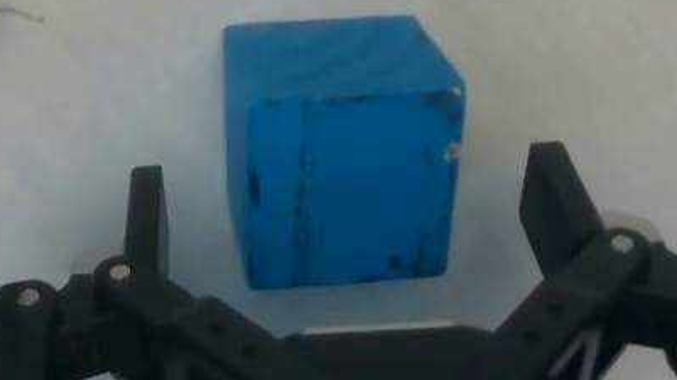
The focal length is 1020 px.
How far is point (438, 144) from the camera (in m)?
0.23
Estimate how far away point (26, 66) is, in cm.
26.1
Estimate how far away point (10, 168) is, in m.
0.28
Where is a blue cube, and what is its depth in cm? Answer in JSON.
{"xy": [343, 107], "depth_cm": 22.1}
